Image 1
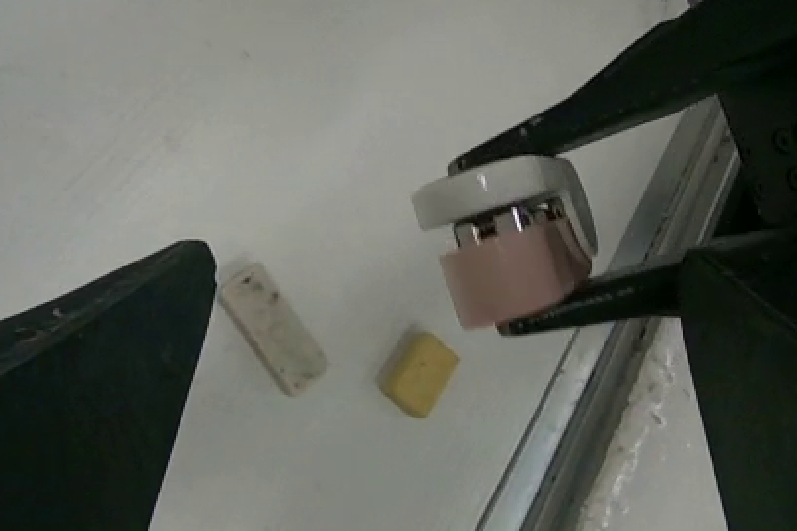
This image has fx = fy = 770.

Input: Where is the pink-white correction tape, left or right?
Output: right
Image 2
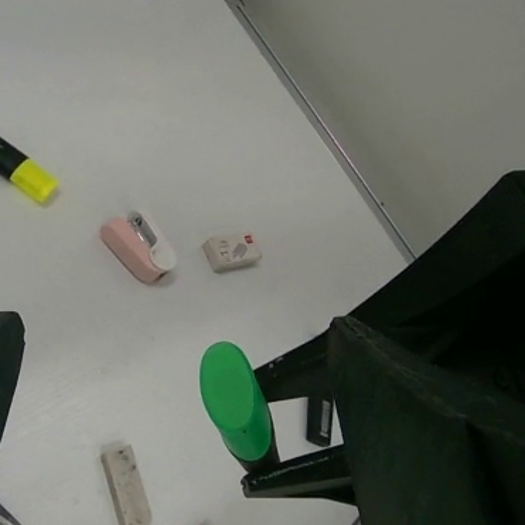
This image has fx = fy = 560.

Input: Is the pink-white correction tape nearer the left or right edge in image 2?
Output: left
